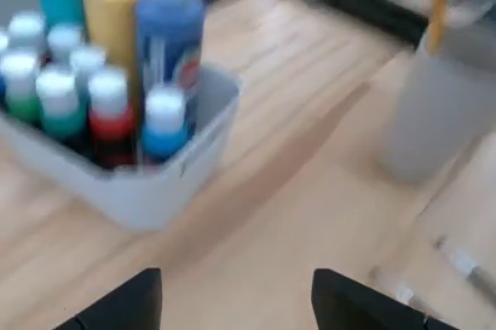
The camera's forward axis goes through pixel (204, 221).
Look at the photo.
Prompt: Determine where the blue bottle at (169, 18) lies with respect to the gripper's fingertips, reporting x, y, z in millimetres with camera axes x right, y down, z forward.
Response: (-33, -153, 149)

Prompt: how far is the tall white cup from the camera along each axis (x right, y down, z forward)? give three numbers in millimetres.
Response: (184, -98, 274)

